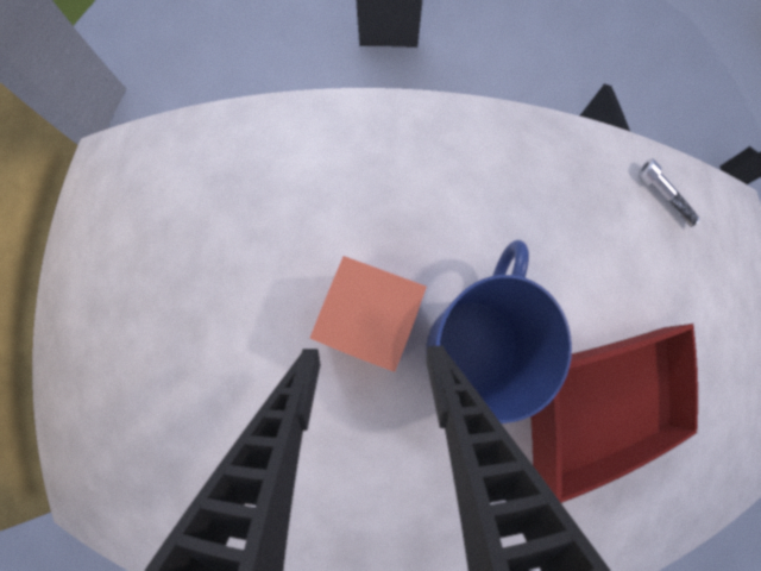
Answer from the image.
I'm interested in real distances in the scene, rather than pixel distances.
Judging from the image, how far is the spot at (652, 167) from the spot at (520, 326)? around 10 inches
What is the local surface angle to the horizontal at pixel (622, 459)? around 90 deg
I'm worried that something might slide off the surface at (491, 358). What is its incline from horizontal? around 0 deg
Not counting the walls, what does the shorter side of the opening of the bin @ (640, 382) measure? around 4 inches
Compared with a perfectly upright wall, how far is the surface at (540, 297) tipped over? around 4 deg
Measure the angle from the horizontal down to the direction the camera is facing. around 79 deg
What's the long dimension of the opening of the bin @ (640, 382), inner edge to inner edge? around 7 inches
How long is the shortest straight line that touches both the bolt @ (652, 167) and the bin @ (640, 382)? around 5 inches
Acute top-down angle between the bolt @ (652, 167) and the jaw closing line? around 39 deg
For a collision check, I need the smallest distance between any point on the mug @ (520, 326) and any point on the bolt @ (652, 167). around 9 inches
